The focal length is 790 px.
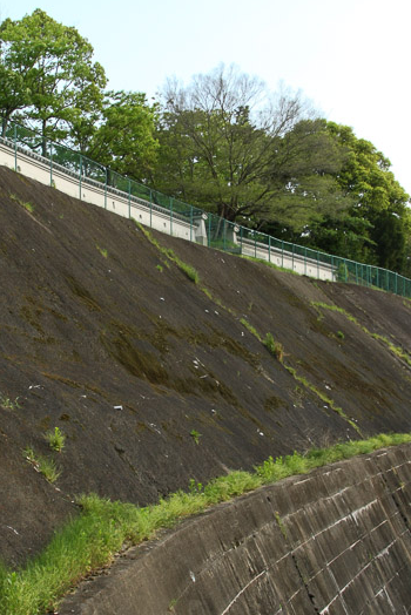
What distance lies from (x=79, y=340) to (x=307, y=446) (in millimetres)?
5105

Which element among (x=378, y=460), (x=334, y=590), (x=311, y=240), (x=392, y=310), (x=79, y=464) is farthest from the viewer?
(x=311, y=240)

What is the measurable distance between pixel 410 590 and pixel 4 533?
986cm

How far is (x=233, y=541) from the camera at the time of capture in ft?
26.1

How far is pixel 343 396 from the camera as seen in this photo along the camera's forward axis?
62.5 feet

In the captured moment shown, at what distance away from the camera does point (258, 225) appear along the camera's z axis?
38588 mm

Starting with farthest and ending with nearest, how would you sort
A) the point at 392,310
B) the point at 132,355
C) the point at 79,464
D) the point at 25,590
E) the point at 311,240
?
the point at 311,240, the point at 392,310, the point at 132,355, the point at 79,464, the point at 25,590

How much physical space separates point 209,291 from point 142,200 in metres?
6.80

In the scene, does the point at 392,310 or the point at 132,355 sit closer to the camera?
the point at 132,355

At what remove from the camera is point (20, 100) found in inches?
1427

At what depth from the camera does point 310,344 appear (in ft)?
70.6

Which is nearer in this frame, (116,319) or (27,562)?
(27,562)

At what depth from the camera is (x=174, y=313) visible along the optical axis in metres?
15.7

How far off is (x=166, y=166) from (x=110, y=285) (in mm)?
24546

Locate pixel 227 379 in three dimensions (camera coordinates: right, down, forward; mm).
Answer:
(387, 1307, 14332)

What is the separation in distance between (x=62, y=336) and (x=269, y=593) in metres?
4.61

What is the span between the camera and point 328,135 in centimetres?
3883

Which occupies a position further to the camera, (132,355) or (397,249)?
(397,249)

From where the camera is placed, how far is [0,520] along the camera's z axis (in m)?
5.74

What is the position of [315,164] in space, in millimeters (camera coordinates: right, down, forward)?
(5096, -6639, 37749)

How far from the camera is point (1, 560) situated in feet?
17.3

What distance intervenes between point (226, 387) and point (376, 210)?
118ft

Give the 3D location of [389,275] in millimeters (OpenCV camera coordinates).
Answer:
(9115, -1582, 40179)
